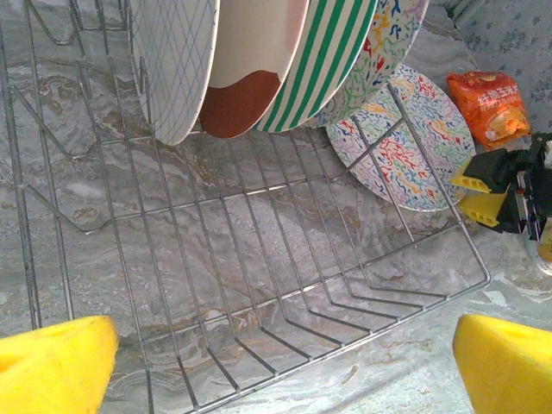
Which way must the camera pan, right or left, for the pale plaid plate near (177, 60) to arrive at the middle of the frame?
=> Left.
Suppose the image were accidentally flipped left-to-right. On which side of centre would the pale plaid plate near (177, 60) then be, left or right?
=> Right.
